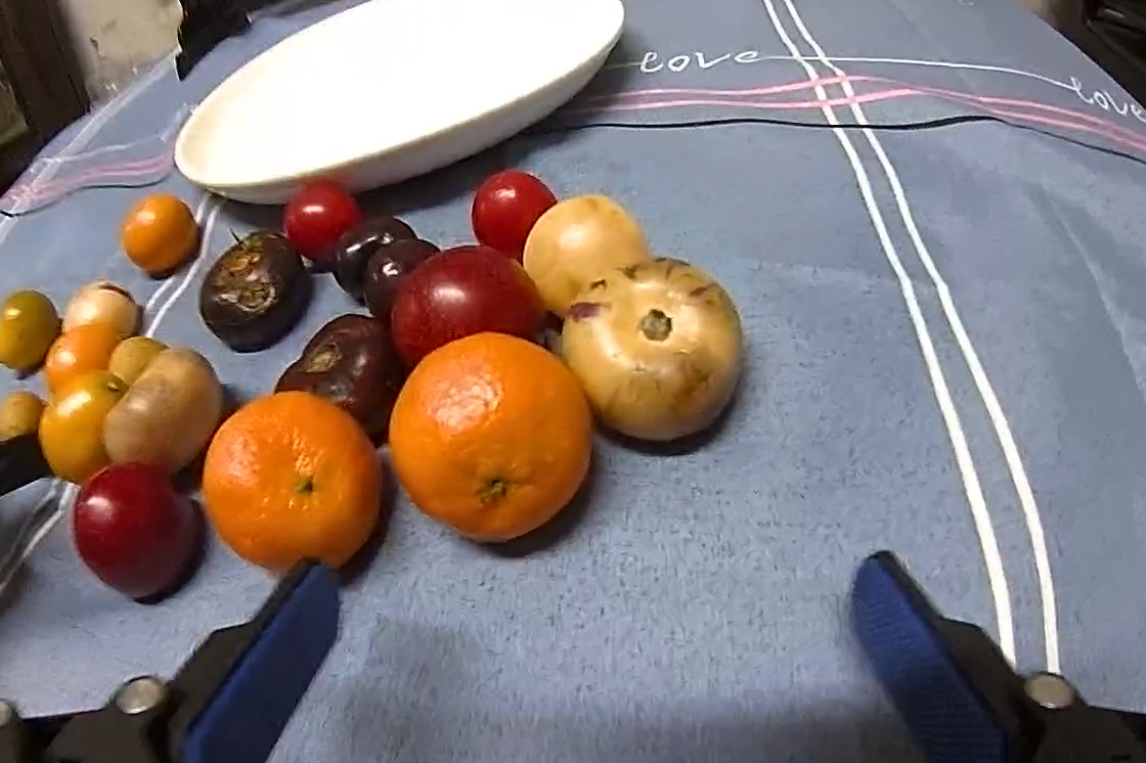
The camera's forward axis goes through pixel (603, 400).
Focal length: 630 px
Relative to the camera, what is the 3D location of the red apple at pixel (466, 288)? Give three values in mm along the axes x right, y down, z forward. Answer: (-33, -24, 156)
